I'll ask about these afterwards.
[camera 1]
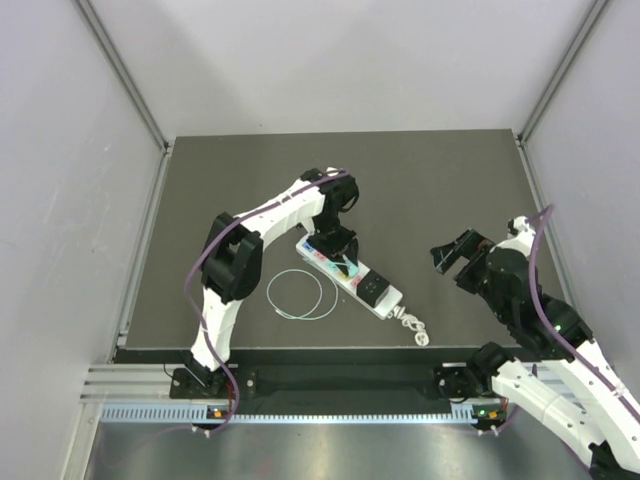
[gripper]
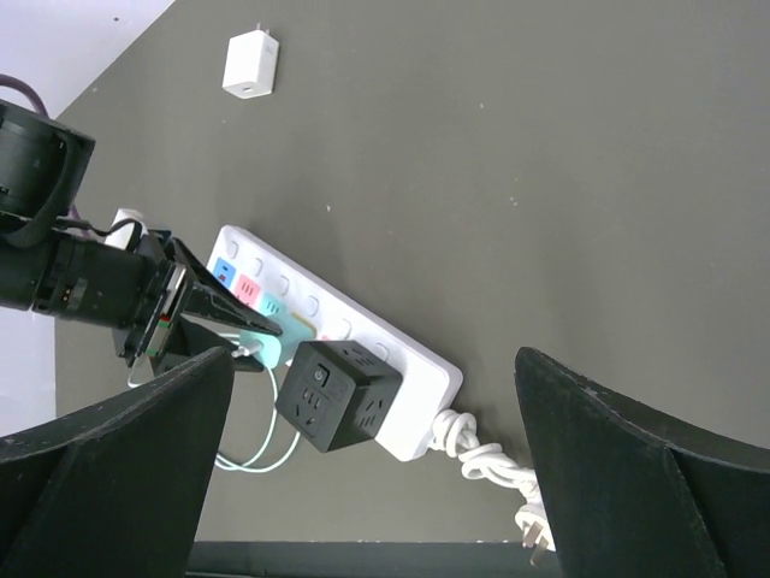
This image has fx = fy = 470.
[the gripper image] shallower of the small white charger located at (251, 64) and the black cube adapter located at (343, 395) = The black cube adapter.
